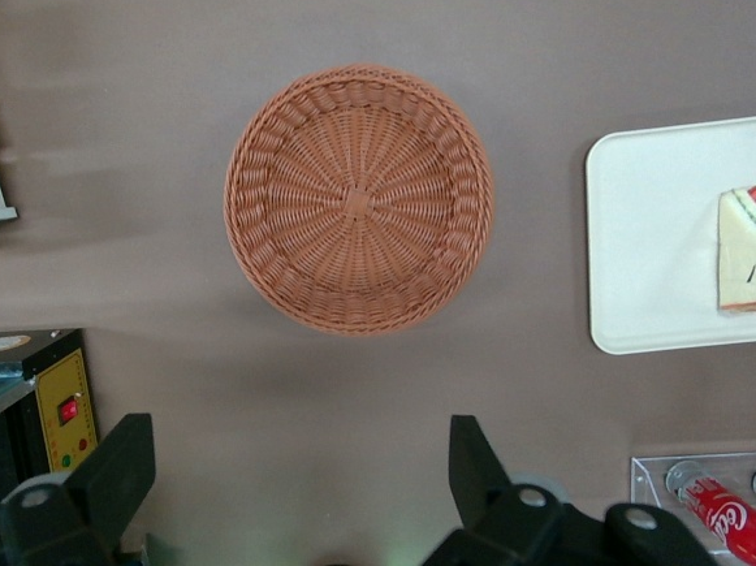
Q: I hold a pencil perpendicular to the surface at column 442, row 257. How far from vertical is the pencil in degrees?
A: approx. 48 deg
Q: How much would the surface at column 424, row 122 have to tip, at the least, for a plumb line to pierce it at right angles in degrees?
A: approx. 56 deg
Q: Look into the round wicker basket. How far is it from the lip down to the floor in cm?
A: approx. 4.8cm
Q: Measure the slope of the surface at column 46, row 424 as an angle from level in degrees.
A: approx. 88 deg
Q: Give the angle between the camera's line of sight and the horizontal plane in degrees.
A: approx. 78 deg
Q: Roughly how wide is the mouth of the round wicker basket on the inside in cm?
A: approx. 27.0cm
